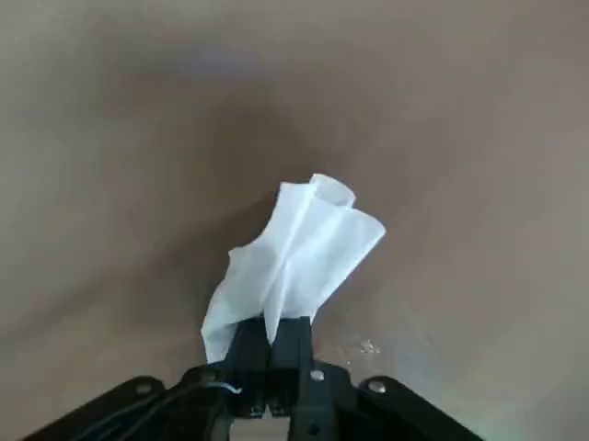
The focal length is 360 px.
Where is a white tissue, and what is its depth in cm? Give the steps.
Pixel: (316, 238)
Edges: (244, 246), (317, 308)
Apparent size = √((317 − 244)² + (308 − 246)²) = 96 px
Physical size ≈ 4.1 cm
Distance = focal length × physical size ÷ apparent size = 360 × 4.1 ÷ 96 = 15.4 cm
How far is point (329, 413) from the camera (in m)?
0.082
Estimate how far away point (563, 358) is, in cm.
24.1
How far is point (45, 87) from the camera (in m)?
0.111
